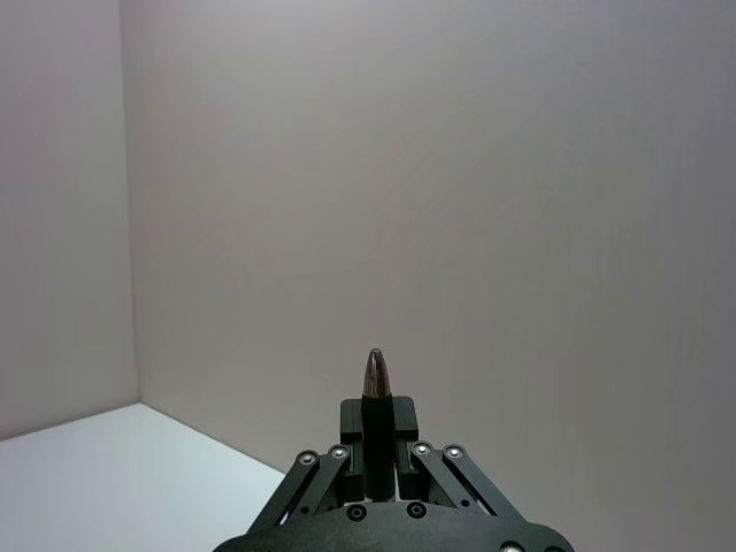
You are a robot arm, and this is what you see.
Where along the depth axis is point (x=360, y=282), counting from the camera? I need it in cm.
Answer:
About 48.9cm
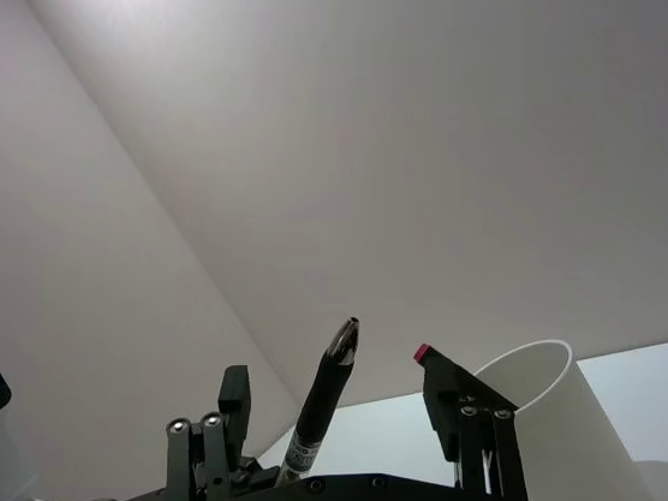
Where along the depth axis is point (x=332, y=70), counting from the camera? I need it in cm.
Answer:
About 54.5cm
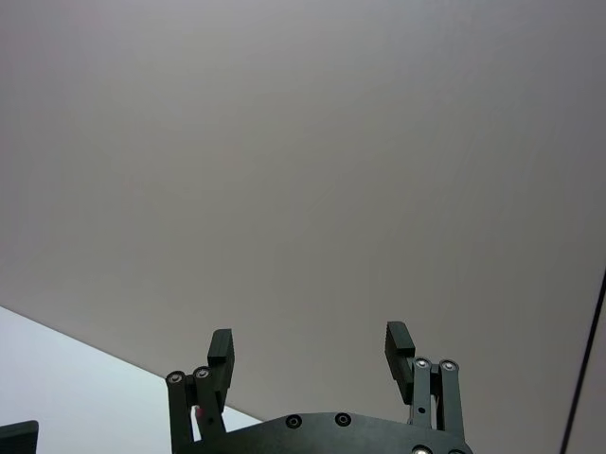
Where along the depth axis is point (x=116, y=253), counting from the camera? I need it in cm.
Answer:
About 54.8cm
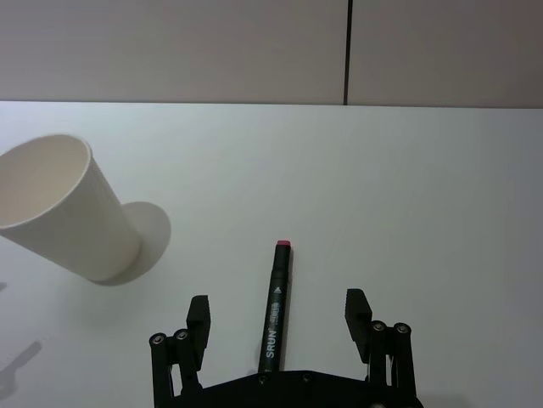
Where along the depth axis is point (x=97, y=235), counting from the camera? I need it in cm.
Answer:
About 25.3cm
